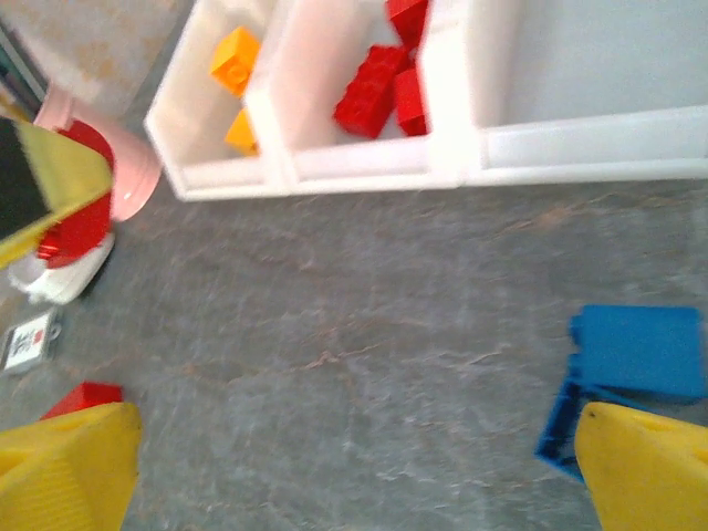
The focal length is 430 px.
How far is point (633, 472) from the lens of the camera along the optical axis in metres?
0.076

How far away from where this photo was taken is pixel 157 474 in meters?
0.303

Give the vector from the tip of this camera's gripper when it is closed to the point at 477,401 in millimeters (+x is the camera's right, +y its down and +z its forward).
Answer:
(58, 33, 119)

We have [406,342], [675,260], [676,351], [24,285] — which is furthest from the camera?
[24,285]

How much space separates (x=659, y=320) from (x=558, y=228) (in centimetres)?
7.4

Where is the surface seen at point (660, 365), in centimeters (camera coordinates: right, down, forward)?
(10.9, 3.7, 15.4)

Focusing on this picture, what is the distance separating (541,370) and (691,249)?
8.4 centimetres

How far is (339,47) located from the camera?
31.7 centimetres

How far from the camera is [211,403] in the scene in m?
0.301

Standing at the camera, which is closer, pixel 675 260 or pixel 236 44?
pixel 675 260

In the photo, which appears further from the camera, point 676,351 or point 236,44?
point 236,44

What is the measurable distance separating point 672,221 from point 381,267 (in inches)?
5.92

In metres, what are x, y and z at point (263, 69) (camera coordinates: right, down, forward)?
(-0.059, -0.121, 0.269)

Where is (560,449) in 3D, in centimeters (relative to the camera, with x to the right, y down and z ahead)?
(7.6, 7.1, 16.1)

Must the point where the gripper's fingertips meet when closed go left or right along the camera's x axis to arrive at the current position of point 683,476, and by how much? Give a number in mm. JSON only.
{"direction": "right", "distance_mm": 49}

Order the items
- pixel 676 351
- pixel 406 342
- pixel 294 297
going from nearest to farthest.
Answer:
pixel 676 351 < pixel 406 342 < pixel 294 297

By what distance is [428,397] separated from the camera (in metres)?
0.225

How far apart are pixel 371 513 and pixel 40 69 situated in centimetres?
42.4

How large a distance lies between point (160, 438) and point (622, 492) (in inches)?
12.45

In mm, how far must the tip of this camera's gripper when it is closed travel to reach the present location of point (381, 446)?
150

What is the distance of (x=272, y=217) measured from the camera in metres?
0.337

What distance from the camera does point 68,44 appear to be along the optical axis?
1.795 feet

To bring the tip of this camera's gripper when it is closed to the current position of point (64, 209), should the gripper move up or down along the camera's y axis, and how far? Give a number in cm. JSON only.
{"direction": "up", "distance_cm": 5.6}

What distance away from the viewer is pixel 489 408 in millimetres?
209

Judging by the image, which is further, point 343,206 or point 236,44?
point 236,44

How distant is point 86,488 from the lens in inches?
2.97

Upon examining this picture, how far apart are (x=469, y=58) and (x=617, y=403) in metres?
0.158
